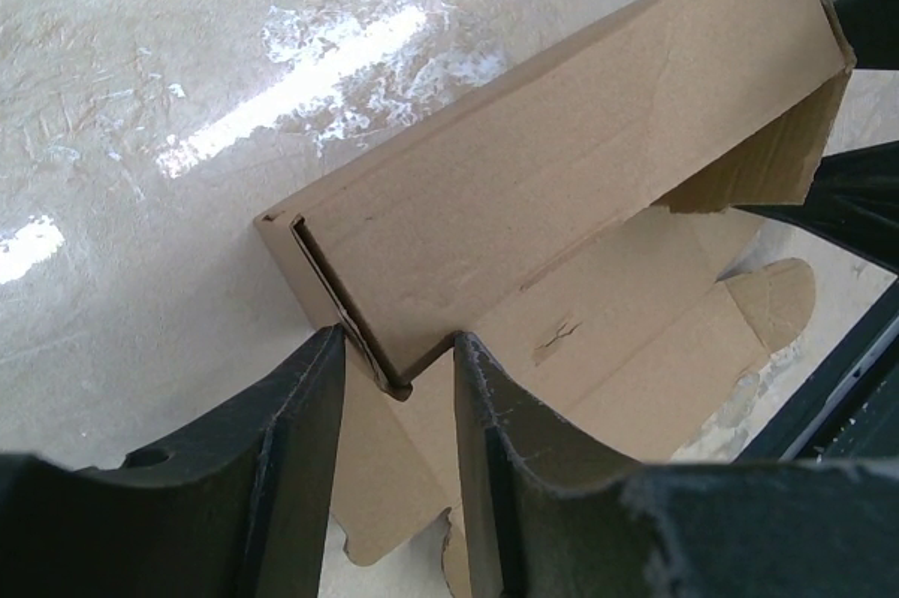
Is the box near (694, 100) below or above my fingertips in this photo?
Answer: above
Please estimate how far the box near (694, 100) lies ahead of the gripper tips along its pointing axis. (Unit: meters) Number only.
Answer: 0.06
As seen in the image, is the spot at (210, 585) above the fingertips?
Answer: no
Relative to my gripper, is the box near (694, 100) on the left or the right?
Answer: right
